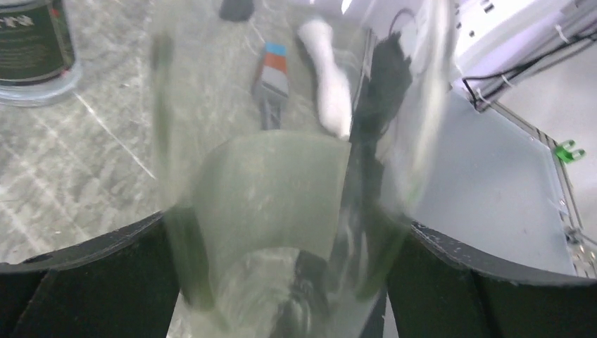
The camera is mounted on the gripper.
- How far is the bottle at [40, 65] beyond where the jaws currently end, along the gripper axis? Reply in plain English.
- Measured along the approach axis, the fingertips are short of the bottle at [40, 65] by 14.8 cm.
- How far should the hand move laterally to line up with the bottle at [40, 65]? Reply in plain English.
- The TCP must translate sideways to align with the bottle at [40, 65], by 21.4 cm left.
